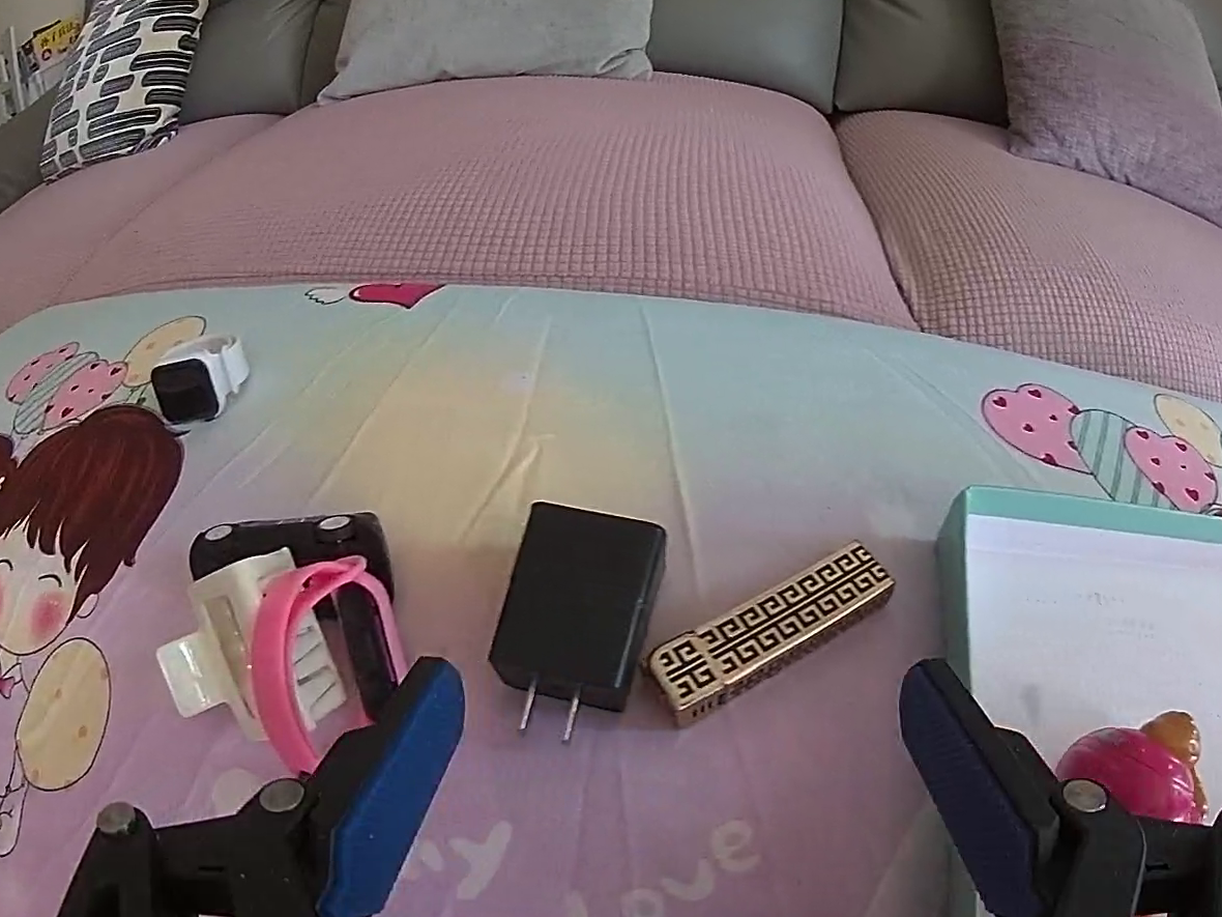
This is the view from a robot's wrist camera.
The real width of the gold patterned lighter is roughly 2.1cm.
